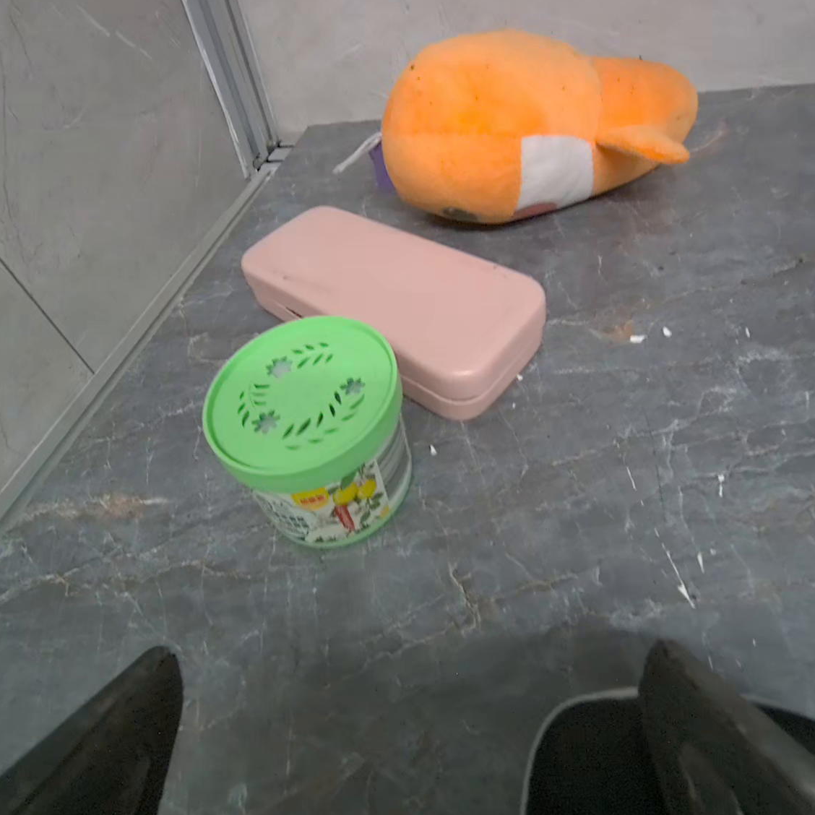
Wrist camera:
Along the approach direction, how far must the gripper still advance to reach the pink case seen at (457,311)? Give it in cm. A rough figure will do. 15
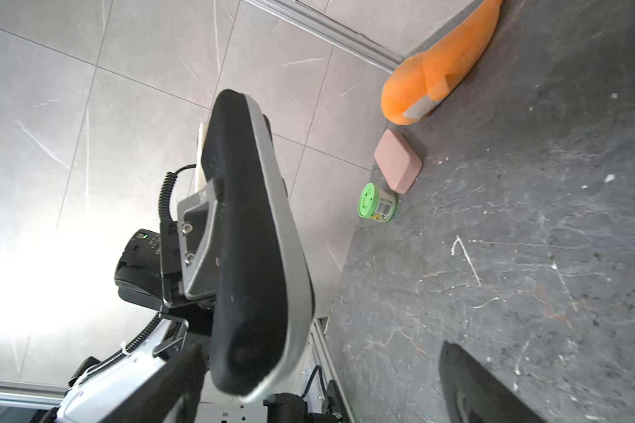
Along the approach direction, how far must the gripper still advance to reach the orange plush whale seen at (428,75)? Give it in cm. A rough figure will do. 38
